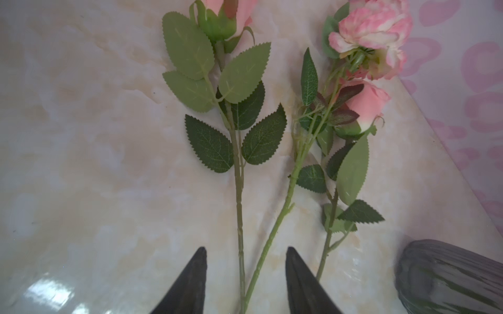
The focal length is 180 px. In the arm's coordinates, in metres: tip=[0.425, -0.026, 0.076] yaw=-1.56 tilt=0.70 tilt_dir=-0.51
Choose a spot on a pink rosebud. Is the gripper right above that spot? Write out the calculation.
Pink rosebud: at (367, 104)
Spot straight below the gripper: (214, 228)
Gap right in the image: about 0.147 m
Gap up in the image: about 0.111 m
Image right, in the arm's axes = (cos(yaw), sin(yaw)) = (cos(-1.56), sin(-1.56)) = (0.011, -1.000)
Image up, in the arm's axes = (-sin(yaw), cos(yaw)) = (1.000, 0.011)
Move = gap right * image right + gap up * image up = 0.147 * (0.011, -1.000) + 0.111 * (1.000, 0.011) = (0.113, -0.146) m
Goal = tip + move = (0.425, -0.026) + (0.113, -0.146) = (0.538, -0.172) m
Length of the move = sqrt(0.113^2 + (-0.146)^2) = 0.185 m
Lined up (within 0.02 m)? 0.185 >= 0.02, so no
